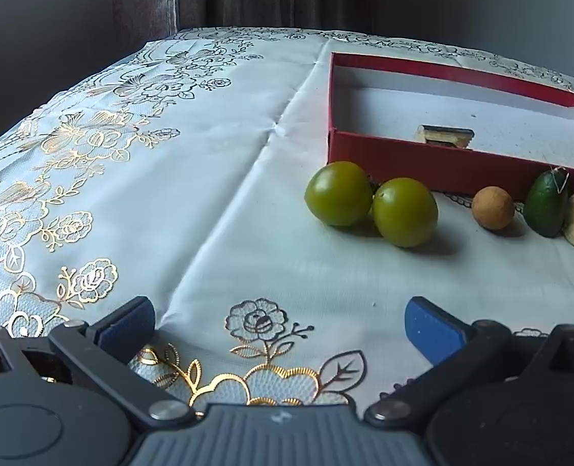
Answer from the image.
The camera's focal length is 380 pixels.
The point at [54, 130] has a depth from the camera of 29 centimeters.
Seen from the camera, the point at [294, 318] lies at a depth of 15 centimeters.
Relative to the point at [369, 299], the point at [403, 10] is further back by 95 centimeters.
